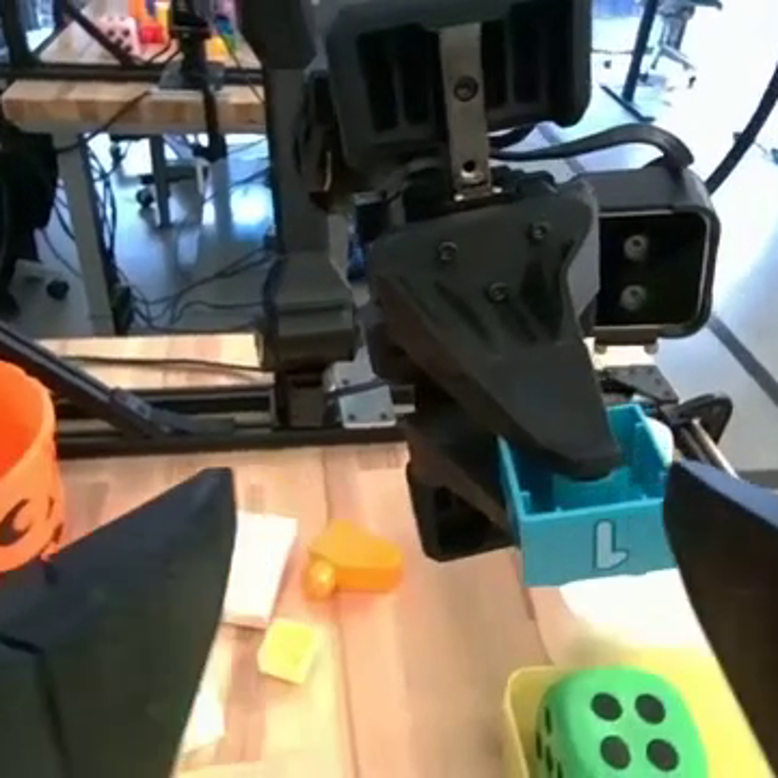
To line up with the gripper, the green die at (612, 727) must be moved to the left in this image.
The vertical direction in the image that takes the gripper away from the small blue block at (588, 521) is up.
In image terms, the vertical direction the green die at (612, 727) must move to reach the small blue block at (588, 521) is up.
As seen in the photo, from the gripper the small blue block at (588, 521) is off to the right.
